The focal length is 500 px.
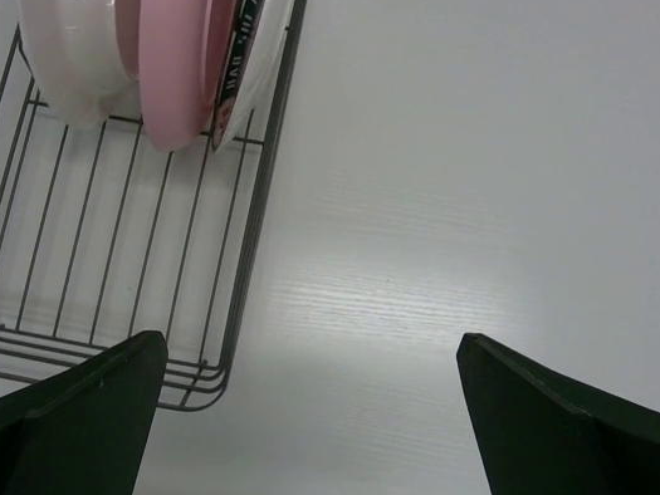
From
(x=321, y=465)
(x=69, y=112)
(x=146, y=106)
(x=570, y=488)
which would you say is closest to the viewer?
(x=570, y=488)

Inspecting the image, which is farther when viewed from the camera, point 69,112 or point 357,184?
point 357,184

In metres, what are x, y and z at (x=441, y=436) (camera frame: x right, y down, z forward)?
(0.093, 0.158, 0.407)

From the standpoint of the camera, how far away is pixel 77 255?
0.41 m

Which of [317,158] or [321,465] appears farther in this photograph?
[317,158]

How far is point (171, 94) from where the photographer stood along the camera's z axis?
0.954 ft

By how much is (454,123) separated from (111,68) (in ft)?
0.94

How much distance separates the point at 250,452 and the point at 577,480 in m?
0.36

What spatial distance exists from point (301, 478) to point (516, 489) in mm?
325

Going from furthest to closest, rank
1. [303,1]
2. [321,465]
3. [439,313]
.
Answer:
[303,1], [439,313], [321,465]

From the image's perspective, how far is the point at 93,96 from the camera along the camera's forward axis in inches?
13.43

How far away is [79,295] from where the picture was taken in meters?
0.41

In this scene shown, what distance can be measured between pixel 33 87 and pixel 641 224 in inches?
22.03

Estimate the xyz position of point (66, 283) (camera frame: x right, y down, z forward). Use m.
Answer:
(-0.223, 0.030, 0.408)

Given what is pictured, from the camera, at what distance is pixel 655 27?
0.48m

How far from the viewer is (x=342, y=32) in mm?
464

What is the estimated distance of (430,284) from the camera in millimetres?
429

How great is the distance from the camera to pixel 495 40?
47.2 cm

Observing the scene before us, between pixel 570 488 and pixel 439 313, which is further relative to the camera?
pixel 439 313

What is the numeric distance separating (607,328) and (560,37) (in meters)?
0.27

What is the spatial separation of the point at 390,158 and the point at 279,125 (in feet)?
0.34

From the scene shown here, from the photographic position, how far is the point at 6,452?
0.07 metres

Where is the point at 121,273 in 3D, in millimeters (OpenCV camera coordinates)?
(-177, 22, 413)
